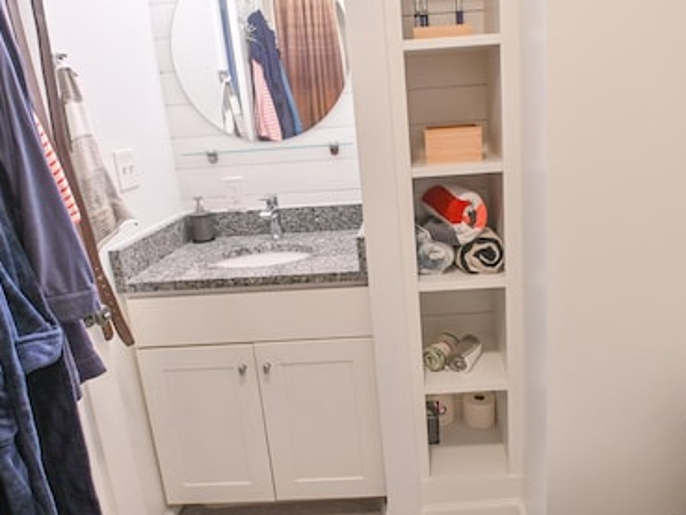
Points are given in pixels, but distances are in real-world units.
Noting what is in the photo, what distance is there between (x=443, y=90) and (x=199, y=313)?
1.03 metres

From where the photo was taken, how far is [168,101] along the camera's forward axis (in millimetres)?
2155

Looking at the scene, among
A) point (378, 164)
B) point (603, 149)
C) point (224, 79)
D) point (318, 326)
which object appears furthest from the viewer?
point (224, 79)

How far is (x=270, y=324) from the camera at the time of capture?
5.79 ft

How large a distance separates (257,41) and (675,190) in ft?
5.07

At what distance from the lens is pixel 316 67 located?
2.07 metres

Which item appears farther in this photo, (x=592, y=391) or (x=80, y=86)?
(x=80, y=86)

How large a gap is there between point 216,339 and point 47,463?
0.73m

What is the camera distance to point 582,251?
119 cm

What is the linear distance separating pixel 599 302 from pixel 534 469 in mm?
610

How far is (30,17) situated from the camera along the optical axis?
1336 millimetres

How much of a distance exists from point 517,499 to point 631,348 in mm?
803

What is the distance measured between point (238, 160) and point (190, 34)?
0.48m

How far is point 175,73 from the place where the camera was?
2.13m

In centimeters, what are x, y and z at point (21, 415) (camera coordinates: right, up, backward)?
(-49, -24, -92)

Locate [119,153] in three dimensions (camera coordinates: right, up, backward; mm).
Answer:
(-677, 322, -1788)

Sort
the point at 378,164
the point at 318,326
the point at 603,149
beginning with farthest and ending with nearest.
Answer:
the point at 318,326 > the point at 378,164 > the point at 603,149

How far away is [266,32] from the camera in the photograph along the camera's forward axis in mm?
2069

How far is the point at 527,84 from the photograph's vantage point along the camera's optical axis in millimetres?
1319

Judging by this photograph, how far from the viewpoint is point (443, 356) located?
177 centimetres

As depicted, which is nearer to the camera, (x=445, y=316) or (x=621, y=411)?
(x=621, y=411)

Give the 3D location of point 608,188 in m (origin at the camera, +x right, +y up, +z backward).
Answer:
(0.58, 0.15, -1.15)

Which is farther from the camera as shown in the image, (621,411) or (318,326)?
(318,326)
